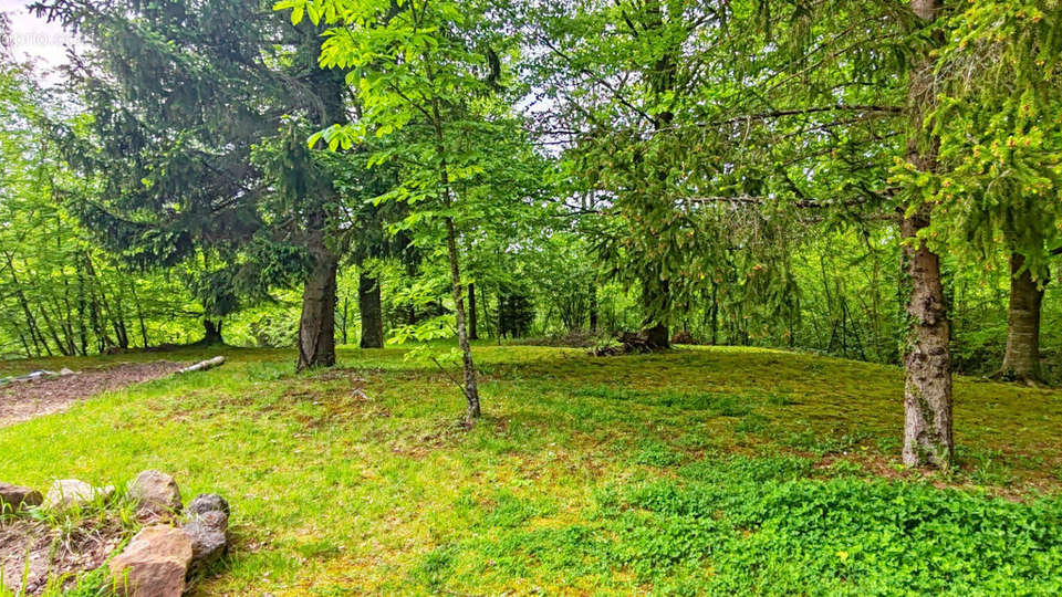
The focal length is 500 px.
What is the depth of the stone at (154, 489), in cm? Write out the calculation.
Edges: (128, 491), (180, 491)
Real size: about 34.6 cm
Apparent size = 180 - 128 = 52 px
Distance = focal length * real size / apparent size = 500 * 34.6 / 52 = 332.7 cm
